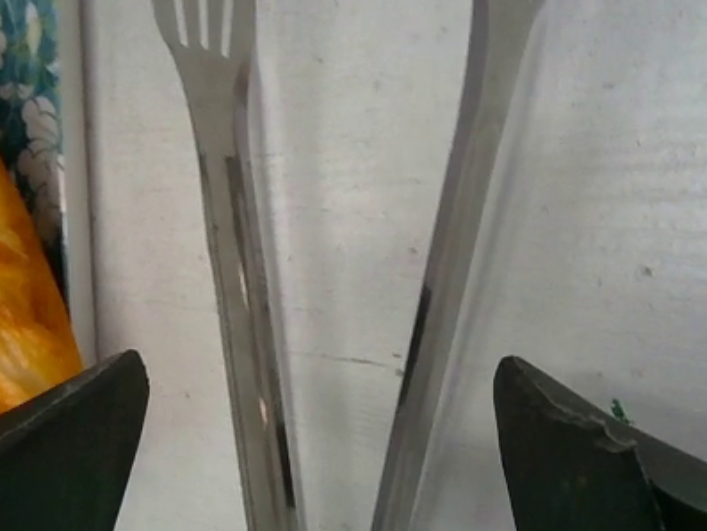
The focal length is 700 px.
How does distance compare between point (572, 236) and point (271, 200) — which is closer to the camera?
point (572, 236)

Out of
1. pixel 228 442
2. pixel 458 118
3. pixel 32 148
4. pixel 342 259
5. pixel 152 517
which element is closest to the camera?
pixel 458 118

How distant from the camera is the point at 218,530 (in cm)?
23.9

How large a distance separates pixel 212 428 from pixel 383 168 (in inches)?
4.31

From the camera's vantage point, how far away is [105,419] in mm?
126

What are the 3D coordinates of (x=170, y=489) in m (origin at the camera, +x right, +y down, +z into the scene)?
(-0.068, 0.083, 0.254)

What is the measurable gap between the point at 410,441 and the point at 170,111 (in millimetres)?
148

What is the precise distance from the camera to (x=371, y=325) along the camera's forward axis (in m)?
0.20

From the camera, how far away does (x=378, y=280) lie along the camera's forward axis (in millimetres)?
204

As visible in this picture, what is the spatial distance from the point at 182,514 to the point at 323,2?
0.18 metres

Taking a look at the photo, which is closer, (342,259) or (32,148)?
(342,259)

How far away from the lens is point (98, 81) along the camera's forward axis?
28.2 centimetres

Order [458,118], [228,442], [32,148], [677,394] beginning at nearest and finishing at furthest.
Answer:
1. [677,394]
2. [458,118]
3. [228,442]
4. [32,148]

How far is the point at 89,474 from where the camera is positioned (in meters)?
0.12

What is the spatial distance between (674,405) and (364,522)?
9.5 centimetres

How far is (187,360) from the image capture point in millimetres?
249

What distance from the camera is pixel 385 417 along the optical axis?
20.1 centimetres

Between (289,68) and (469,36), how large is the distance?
0.206 feet

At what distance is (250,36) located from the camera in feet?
0.77

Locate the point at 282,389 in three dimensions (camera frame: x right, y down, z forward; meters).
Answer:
(-0.023, 0.040, 0.223)

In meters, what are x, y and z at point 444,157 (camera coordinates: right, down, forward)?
(0.025, -0.029, 0.193)

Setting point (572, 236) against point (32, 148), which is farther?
point (32, 148)

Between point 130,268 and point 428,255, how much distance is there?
0.13 m
